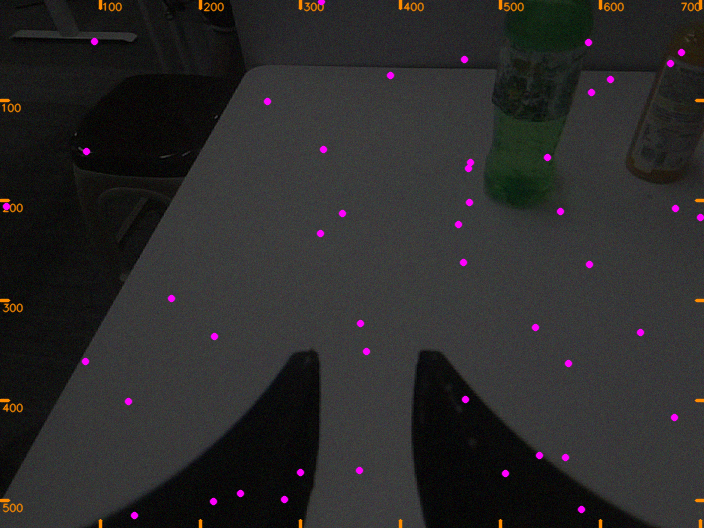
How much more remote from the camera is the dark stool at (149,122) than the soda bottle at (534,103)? approximately 48.5 centimeters
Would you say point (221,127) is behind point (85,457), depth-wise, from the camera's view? yes
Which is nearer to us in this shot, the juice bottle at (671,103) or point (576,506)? point (576,506)
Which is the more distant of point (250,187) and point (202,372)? point (250,187)
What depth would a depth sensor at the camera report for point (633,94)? approximately 58.5 centimeters
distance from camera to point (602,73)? approximately 61.8 centimeters
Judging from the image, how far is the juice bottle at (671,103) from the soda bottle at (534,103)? approximately 12.7 centimeters
